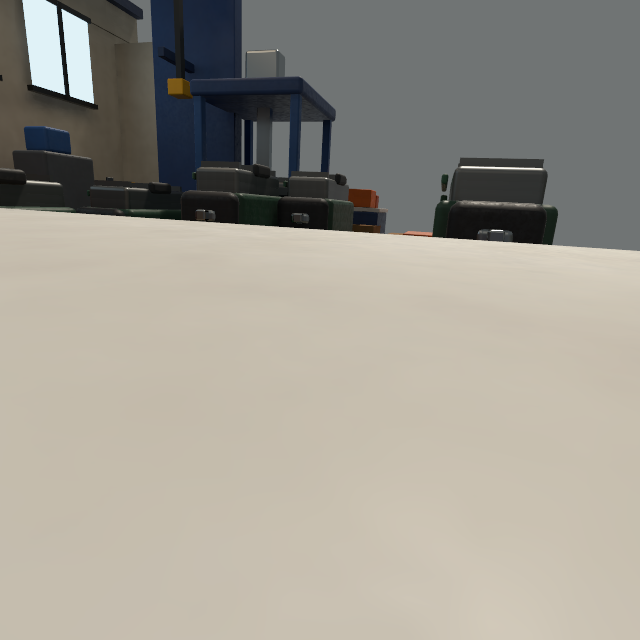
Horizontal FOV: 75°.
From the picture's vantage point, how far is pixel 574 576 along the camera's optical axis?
0.182 feet

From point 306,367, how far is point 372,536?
65 mm

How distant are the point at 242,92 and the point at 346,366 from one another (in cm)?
596.1

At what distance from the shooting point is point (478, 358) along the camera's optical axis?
0.451 feet

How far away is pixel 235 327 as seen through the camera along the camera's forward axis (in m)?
0.158

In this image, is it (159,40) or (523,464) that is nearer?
(523,464)

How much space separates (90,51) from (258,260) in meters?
9.736

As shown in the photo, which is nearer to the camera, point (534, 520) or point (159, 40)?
point (534, 520)

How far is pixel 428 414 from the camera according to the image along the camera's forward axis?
0.098 meters

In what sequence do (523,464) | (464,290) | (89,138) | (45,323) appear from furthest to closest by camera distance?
(89,138) > (464,290) > (45,323) > (523,464)

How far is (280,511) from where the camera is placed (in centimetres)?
6.4

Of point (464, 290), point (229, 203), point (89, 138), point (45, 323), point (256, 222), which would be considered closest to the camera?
point (45, 323)

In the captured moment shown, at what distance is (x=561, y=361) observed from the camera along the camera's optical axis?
13.9 centimetres

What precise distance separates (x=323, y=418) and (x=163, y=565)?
0.046 metres

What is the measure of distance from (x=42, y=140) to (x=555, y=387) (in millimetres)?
7584

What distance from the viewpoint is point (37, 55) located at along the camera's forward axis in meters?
6.538

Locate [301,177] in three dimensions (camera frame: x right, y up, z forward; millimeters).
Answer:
(-210, 1618, 4745)

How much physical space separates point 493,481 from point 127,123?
1014.1cm

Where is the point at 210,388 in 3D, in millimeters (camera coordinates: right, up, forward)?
(-28, -17, 105)

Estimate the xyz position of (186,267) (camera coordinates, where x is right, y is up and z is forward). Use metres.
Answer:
(-0.093, 0.036, 0.290)

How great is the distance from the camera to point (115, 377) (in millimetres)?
109

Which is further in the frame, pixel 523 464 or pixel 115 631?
pixel 523 464

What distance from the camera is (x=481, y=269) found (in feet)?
1.186
